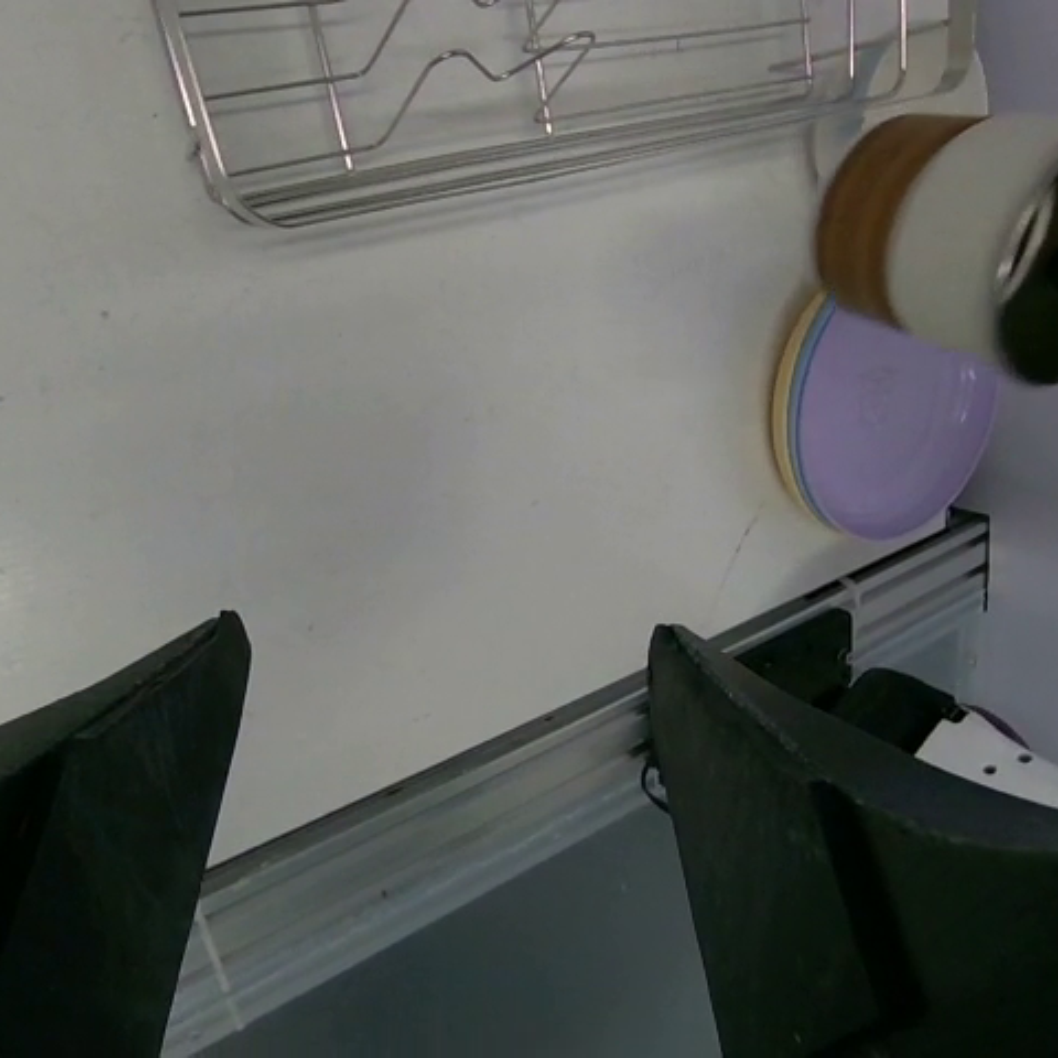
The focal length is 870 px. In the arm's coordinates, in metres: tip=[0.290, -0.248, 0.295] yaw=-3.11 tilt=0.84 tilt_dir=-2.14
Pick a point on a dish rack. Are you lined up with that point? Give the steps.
Dish rack: pixel (439, 177)
Where the gripper would land if it went straight down: (134, 451)
Error right in the image ≈ 0.152 m
Error up in the image ≈ 0.128 m
Image right, in the arm's axes = (cos(yaw), sin(yaw)) = (cos(-3.11), sin(-3.11)) = (-1.000, -0.032)
Image up, in the arm's axes = (-sin(yaw), cos(yaw)) = (0.032, -1.000)
Move = error right * image right + error up * image up = 0.152 * (-1.000, -0.032) + 0.128 * (0.032, -1.000) = (-0.148, -0.133) m
Goal = tip + move = (0.290, -0.248) + (-0.148, -0.133) = (0.142, -0.381) m
Distance to move = sqrt((-0.148)^2 + (-0.133)^2) = 0.199 m
Lined up (within 0.02 m)? 0.199 >= 0.02, so no
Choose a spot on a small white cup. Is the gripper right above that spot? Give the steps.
Small white cup: pixel (946, 210)
Where the gripper would land if it went straight down: (134, 451)
Error right in the image ≈ 0.186 m
Error up in the image ≈ 0.088 m
Image right, in the arm's axes = (cos(yaw), sin(yaw)) = (cos(-3.11), sin(-3.11)) = (-1.000, -0.032)
Image up, in the arm's axes = (-sin(yaw), cos(yaw)) = (0.032, -1.000)
Move = error right * image right + error up * image up = 0.186 * (-1.000, -0.032) + 0.088 * (0.032, -1.000) = (-0.183, -0.094) m
Goal = tip + move = (0.290, -0.248) + (-0.183, -0.094) = (0.107, -0.342) m
Distance to move = sqrt((-0.183)^2 + (-0.094)^2) = 0.206 m
Lined up (within 0.02 m)? 0.206 >= 0.02, so no
